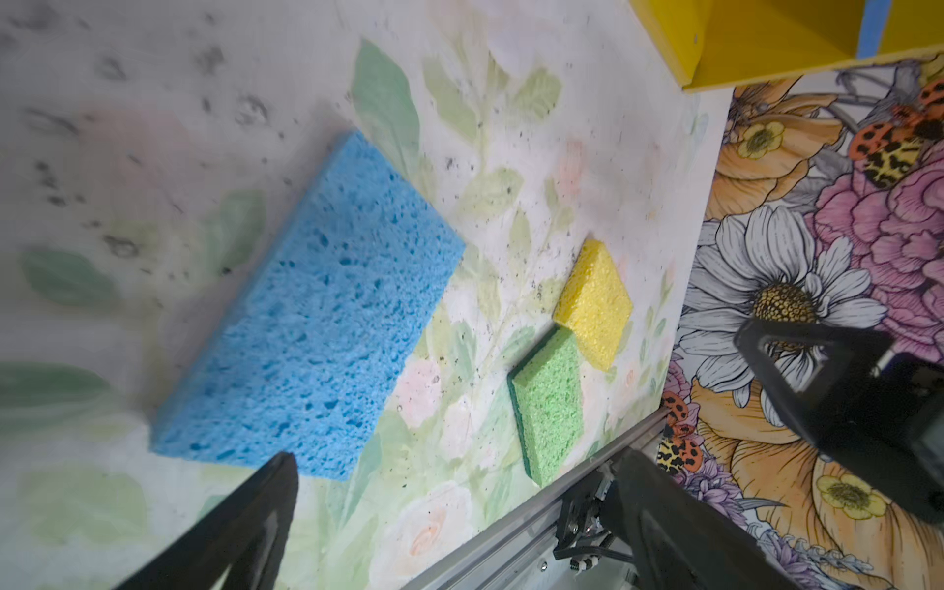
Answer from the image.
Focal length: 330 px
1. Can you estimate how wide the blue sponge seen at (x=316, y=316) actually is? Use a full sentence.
A grasp on the blue sponge seen at (x=316, y=316) requires a jaw opening of about 0.077 m.
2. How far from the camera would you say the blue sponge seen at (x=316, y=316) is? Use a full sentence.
Looking through the camera, the blue sponge seen at (x=316, y=316) is about 0.132 m away.
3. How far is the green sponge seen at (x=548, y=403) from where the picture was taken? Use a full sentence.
The photo places the green sponge seen at (x=548, y=403) at a depth of 0.266 m.
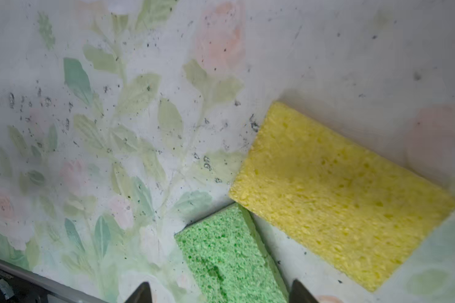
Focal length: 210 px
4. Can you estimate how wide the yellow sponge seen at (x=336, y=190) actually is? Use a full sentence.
A grasp on the yellow sponge seen at (x=336, y=190) requires a jaw opening of about 0.075 m.
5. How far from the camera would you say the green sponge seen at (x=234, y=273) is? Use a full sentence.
Looking through the camera, the green sponge seen at (x=234, y=273) is about 0.172 m away.
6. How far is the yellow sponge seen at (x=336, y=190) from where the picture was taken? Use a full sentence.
The photo places the yellow sponge seen at (x=336, y=190) at a depth of 0.136 m.
